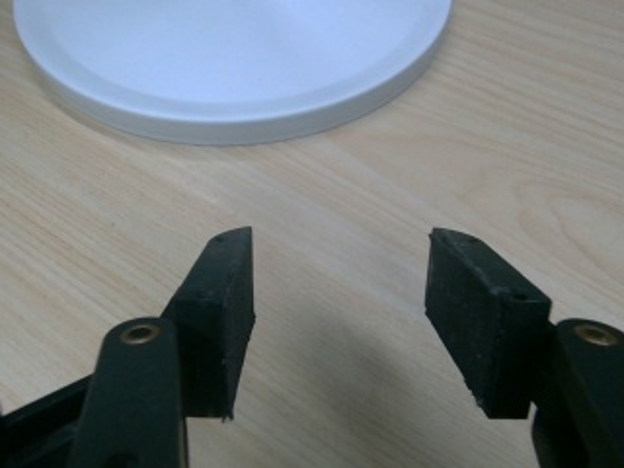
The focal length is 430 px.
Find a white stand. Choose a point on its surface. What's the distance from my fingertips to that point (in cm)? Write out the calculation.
Where the fingertips would meet: pixel (338, 258), depth ≈ 11.2 cm
White stand: pixel (209, 73), depth ≈ 17.3 cm
Ahead = object depth - fingertip depth = 17.3 - 11.2 = 6.1 cm
Right of the fingertips ≈ -4.8 cm
Down from the fingertips ≈ -7.2 cm
Straight-line distance = sqrt(ahead^2 + right^2 + down^2) = sqrt(6.1^2 + (-4.8)^2 + (-7.2)^2) = 10.6 cm
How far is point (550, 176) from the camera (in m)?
0.161
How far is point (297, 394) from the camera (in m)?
0.120
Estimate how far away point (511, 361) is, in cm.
6.9
